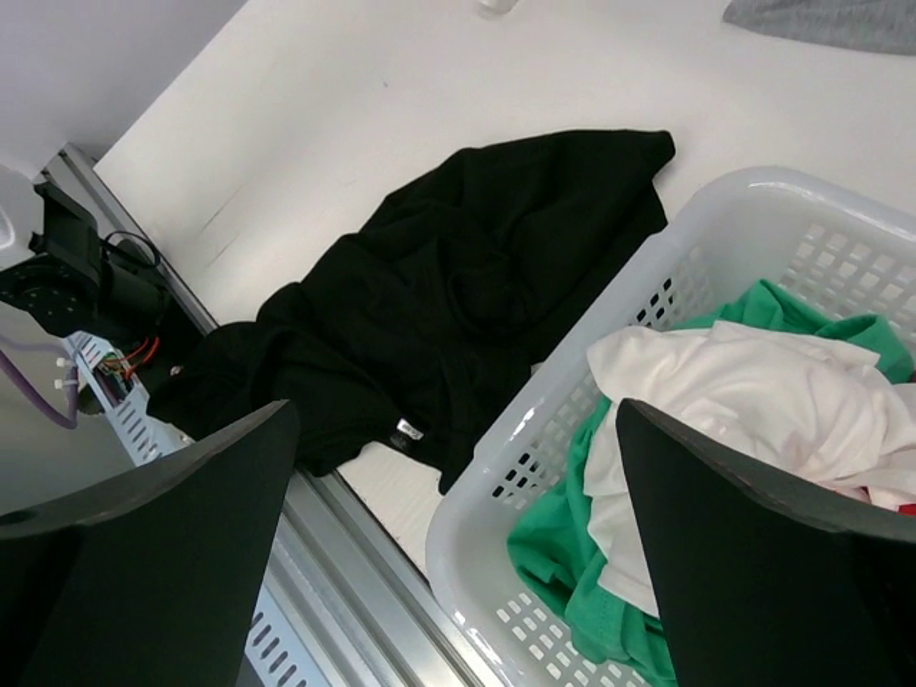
To keep the part of the white basket located at 765,222 in view, which half of the photo should you cover, the right or left? left
If I pad the canvas so the white basket located at 765,222 ends up centred, which side needs no padding, right or left? left
Rotating the image by a full turn, which half holds the white cloth located at 796,401, left or right? right
